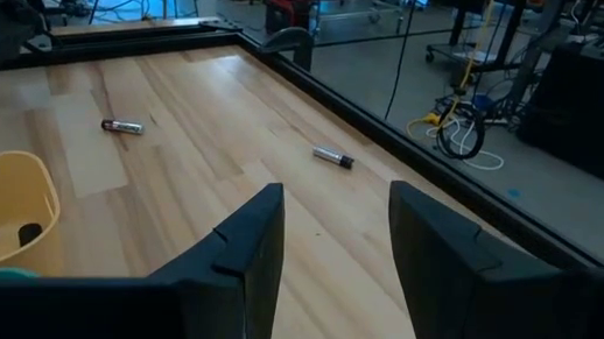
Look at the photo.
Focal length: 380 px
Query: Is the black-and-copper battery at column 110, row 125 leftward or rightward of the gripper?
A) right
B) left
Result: B
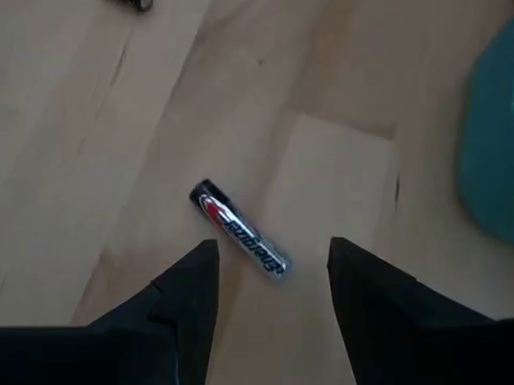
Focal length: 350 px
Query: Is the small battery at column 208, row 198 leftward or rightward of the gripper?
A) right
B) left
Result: B
